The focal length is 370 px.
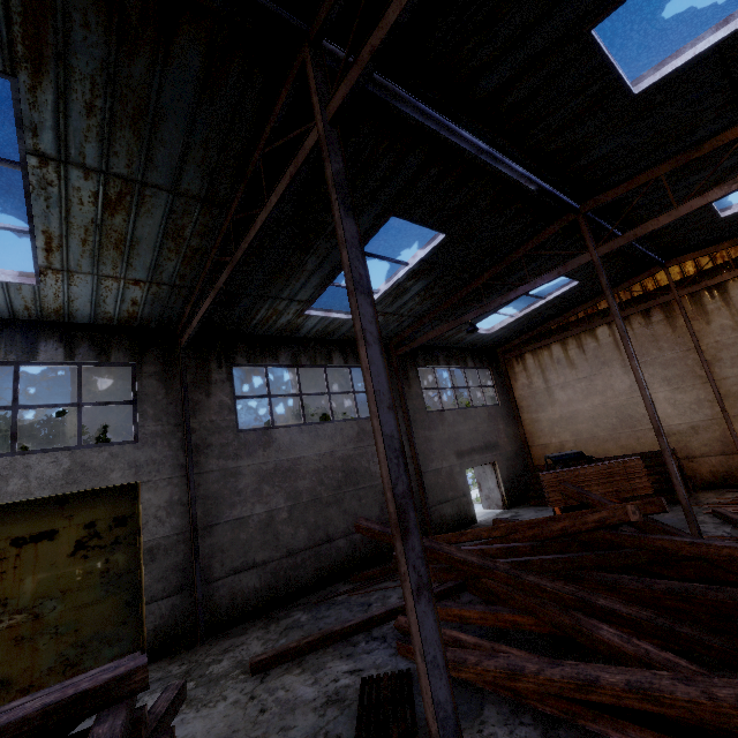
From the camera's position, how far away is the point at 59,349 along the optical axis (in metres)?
8.70

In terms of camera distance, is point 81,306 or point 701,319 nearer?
point 81,306

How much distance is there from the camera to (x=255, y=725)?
536 centimetres

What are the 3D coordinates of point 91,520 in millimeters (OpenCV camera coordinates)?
(-6247, 3416, 8312)

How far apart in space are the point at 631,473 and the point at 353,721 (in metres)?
9.39

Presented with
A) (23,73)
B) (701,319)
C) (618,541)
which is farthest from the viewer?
(701,319)

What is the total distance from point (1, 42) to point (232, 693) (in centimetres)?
959

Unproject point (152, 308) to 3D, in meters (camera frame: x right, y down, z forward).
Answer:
(-5.44, -1.52, 9.29)

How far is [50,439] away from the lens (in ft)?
71.8

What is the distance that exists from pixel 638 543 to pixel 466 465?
983cm

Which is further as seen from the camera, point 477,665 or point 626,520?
point 626,520

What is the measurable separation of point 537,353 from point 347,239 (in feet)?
56.8

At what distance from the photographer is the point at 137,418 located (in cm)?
927

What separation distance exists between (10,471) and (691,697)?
11.2 metres

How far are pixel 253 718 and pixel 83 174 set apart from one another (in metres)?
8.66

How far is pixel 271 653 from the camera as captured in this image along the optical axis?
6.99m

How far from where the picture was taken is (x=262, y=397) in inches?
451

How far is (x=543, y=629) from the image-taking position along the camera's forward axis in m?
5.69

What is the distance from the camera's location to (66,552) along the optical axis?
26.0ft

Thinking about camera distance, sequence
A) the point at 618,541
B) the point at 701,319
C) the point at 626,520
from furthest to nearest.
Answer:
the point at 701,319 → the point at 618,541 → the point at 626,520

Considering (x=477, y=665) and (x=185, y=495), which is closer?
(x=477, y=665)

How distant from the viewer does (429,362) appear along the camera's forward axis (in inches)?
656

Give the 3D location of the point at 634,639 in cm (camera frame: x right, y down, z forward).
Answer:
(318, 323, 441)
